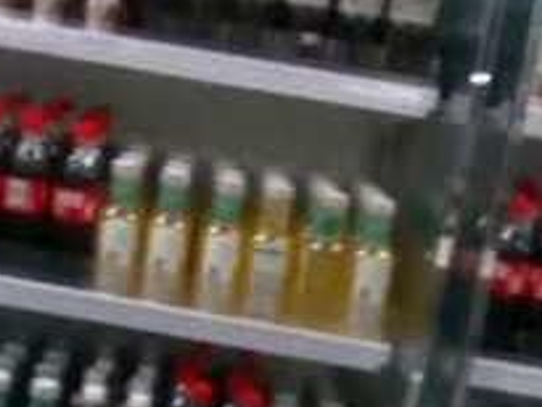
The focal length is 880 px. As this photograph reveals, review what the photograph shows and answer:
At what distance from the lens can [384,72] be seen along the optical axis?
128.5 centimetres

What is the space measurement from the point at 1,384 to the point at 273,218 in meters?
0.461

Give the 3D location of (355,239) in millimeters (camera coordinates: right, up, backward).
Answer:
(116, -52, -1265)

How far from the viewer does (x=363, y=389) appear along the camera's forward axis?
4.451 ft

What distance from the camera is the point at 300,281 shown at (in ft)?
4.126

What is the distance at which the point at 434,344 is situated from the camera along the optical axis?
45.56 inches

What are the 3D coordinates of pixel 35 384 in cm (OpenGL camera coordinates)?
(-34.4, -26.3, -123.0)

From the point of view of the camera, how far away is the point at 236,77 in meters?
1.218

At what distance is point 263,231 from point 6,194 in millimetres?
367

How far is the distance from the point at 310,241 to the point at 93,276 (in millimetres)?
314

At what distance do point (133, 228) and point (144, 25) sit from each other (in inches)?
11.44

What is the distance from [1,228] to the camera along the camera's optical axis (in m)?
1.218

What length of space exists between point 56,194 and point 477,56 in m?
0.589

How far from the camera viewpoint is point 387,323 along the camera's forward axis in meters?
1.255

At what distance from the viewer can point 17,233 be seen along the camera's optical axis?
1222mm

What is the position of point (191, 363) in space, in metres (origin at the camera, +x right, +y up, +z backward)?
(-0.125, -0.247, -1.335)

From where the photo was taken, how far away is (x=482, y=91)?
1.129m

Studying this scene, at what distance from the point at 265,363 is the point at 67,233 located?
1.355ft
